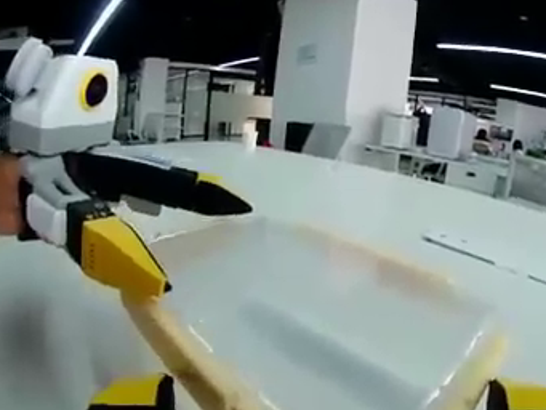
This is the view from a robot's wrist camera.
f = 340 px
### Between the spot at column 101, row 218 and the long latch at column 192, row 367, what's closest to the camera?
The long latch at column 192, row 367.

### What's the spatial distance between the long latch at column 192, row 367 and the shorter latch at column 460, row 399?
9.6 cm.

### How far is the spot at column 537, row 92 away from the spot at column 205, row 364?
720.8 cm.

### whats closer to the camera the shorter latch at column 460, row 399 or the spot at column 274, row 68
The shorter latch at column 460, row 399.

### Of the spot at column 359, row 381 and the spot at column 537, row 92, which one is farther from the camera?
The spot at column 537, row 92.

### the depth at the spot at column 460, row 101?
538.5 cm.

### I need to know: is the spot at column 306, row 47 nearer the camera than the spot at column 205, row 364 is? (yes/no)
No.

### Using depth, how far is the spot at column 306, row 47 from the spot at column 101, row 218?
361.7 cm.

